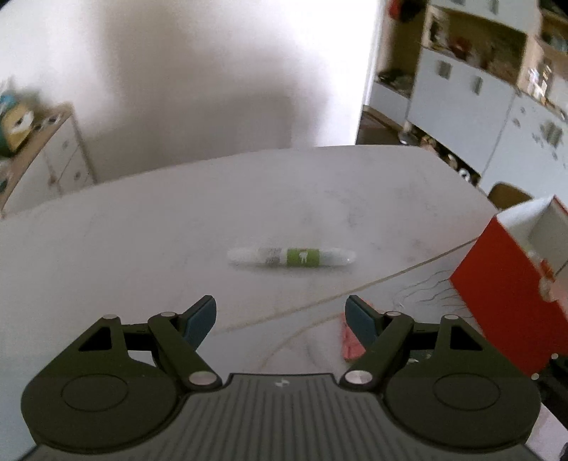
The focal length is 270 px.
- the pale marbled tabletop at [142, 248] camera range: 0.283 meters
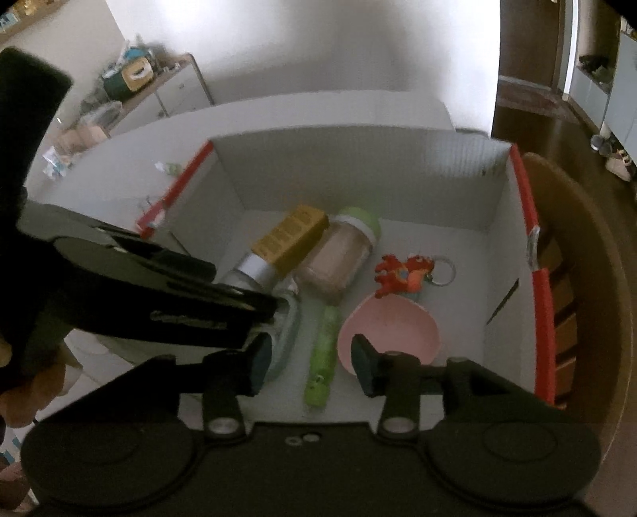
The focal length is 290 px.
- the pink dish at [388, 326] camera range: 0.210 meters
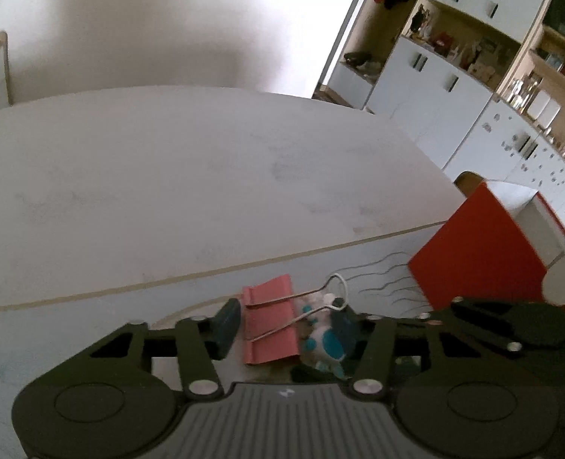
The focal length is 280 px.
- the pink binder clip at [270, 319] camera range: 0.149 meters
